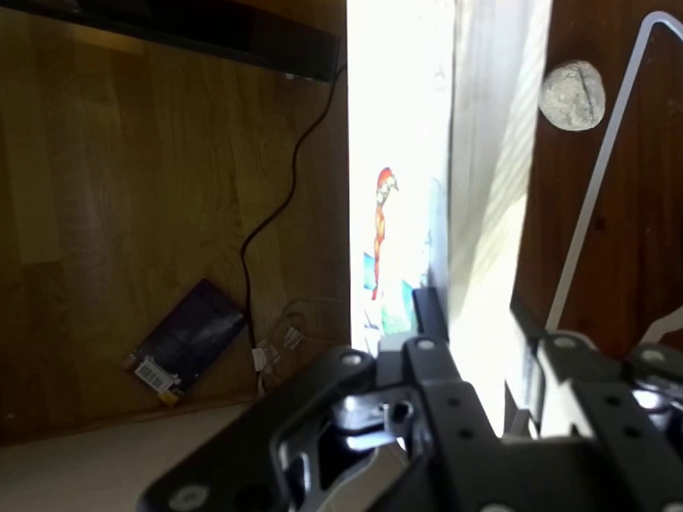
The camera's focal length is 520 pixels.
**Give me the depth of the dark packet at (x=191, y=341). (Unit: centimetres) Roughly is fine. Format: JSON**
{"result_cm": 90}

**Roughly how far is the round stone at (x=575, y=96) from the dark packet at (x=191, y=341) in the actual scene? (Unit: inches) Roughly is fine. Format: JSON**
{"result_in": 28}

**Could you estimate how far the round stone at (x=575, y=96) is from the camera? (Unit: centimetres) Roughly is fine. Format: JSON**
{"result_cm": 44}

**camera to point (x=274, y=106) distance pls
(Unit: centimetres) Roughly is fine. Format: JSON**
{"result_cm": 94}

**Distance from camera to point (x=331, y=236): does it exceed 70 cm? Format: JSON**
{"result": true}

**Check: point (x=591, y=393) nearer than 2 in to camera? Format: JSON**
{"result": false}

